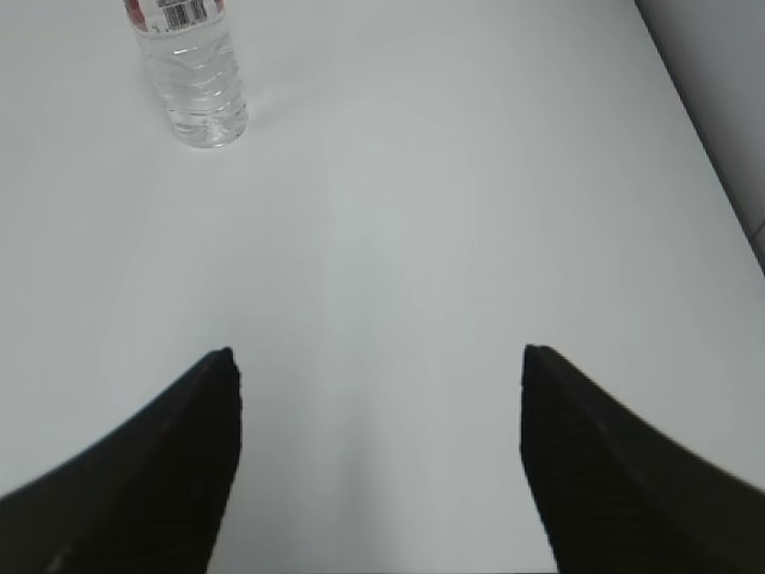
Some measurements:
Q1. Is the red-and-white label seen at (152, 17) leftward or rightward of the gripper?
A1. Left.

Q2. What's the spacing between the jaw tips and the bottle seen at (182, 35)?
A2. About 33.7 centimeters.

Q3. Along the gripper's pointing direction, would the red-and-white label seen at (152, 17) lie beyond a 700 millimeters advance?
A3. No.

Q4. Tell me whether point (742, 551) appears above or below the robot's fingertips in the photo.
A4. Below.

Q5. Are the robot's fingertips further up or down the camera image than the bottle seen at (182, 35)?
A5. Down.

